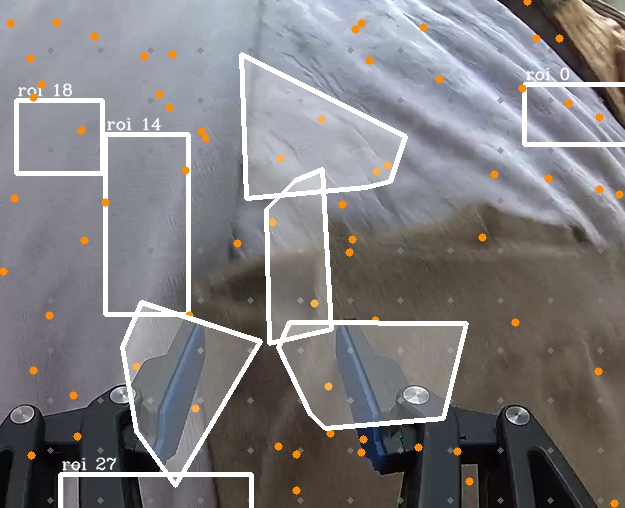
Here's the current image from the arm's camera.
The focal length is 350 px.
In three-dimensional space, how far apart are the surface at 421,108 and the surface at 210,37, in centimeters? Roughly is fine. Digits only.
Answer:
16
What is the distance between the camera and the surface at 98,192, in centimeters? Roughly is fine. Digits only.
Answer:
15
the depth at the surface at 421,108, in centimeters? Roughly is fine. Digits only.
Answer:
24
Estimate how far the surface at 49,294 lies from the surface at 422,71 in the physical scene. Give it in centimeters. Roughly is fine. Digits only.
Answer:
30
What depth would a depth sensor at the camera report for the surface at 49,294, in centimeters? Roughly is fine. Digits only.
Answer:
13
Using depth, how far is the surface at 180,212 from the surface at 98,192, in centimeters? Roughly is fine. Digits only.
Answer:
5
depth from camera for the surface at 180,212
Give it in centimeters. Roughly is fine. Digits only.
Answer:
17
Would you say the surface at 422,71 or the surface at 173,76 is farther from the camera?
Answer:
surface at 422,71
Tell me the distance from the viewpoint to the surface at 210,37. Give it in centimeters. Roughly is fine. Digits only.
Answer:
21
